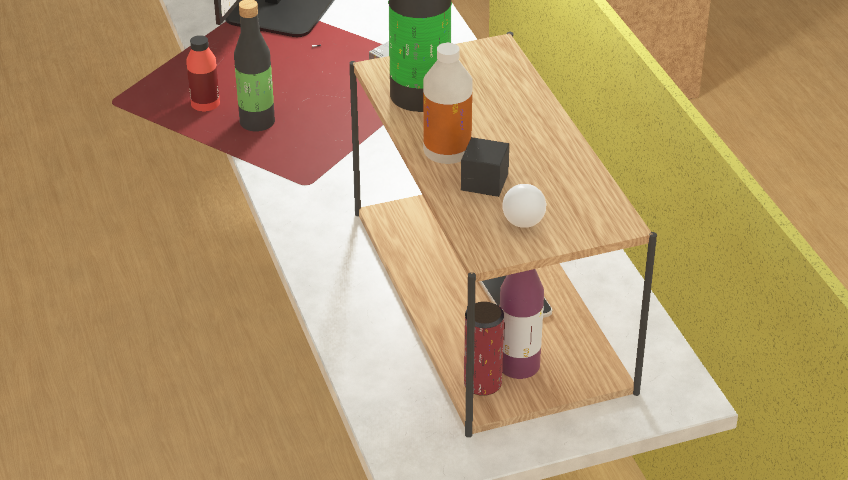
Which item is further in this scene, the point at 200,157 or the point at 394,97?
the point at 200,157

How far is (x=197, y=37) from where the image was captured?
284.3cm

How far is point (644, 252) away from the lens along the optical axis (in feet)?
9.859

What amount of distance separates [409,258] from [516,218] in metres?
0.436

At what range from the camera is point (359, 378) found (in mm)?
2384

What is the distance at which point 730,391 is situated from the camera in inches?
109.30

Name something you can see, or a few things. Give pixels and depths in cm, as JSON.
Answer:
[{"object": "bottle", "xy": [522, 323], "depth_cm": 229.7}]

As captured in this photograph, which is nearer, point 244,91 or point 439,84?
point 439,84

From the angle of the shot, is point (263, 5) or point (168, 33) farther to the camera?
point (168, 33)

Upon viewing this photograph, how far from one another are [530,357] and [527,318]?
2.97 inches

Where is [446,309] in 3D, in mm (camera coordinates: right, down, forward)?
(33, 102, 2477)

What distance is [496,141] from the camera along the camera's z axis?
224.9 cm

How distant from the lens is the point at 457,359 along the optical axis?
2394 millimetres

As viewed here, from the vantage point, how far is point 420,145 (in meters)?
2.333

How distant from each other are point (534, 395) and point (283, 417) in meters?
1.132

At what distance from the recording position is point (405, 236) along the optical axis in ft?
8.564

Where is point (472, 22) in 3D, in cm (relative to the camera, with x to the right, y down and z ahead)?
(13.0, -58.5, 453.1)

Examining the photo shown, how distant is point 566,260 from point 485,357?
21.1cm
